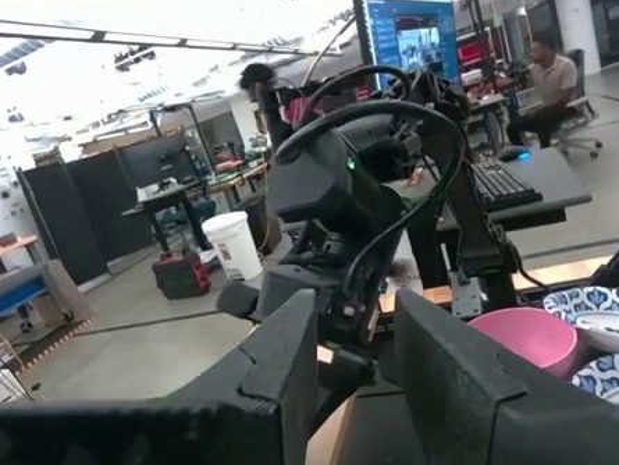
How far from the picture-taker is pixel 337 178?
295 mm

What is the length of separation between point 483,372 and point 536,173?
1.365 m

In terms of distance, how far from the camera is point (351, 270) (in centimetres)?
33.5

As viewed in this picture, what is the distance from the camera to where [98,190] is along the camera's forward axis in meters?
5.194

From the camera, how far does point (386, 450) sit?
1.884ft

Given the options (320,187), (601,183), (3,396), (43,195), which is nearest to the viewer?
(320,187)

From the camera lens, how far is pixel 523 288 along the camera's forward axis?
78.1 cm

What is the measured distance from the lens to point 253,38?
17.507 ft

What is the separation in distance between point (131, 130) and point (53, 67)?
102.7 cm

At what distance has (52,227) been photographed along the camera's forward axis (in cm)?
490.2

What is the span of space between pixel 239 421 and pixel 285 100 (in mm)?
1303

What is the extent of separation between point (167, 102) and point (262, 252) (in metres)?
2.384

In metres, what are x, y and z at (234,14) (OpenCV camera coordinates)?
(-0.860, -2.492, 5.128)

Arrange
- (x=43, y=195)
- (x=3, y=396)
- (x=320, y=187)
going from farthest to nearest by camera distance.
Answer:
(x=43, y=195) → (x=3, y=396) → (x=320, y=187)

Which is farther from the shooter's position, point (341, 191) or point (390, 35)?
point (390, 35)

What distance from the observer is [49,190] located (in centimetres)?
492.3

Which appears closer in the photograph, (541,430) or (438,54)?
(541,430)

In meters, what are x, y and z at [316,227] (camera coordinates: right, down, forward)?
(0.005, -0.004, 0.337)

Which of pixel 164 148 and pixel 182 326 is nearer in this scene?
pixel 182 326

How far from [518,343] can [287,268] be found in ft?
1.361

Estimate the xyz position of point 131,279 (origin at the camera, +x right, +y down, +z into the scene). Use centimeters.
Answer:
(-210.7, 55.1, 534.8)

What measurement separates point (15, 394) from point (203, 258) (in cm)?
182.5

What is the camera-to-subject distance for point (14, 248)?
430.7cm
